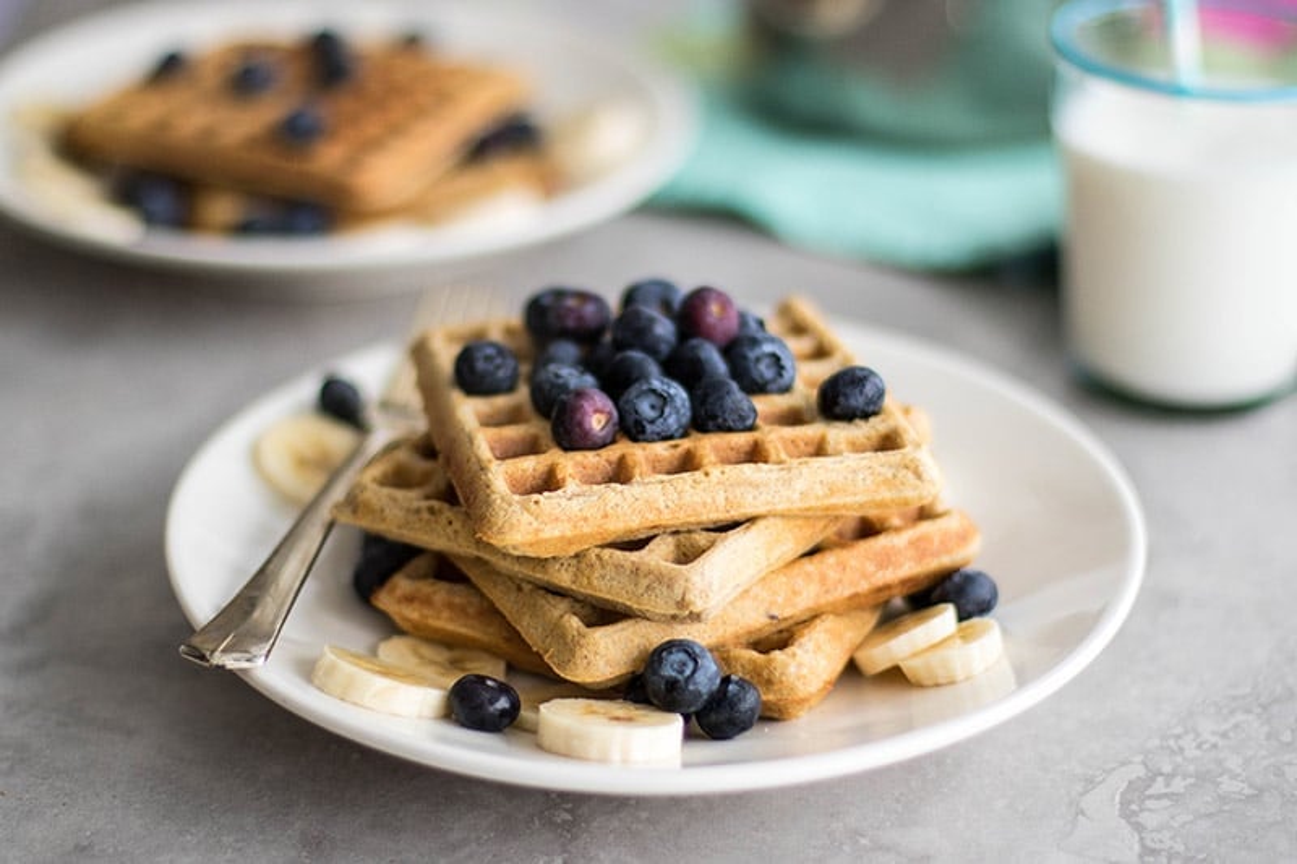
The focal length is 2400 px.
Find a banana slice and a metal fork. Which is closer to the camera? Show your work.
Banana slice: at (610, 731), depth ≈ 48.6 cm
Metal fork: at (313, 524), depth ≈ 56.4 cm
Depths: 48.6 < 56.4
Closer to the camera: banana slice
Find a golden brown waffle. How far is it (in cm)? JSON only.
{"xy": [748, 613], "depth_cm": 52.3}
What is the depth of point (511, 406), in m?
0.565
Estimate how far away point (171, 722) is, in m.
0.545
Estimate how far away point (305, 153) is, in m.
0.754
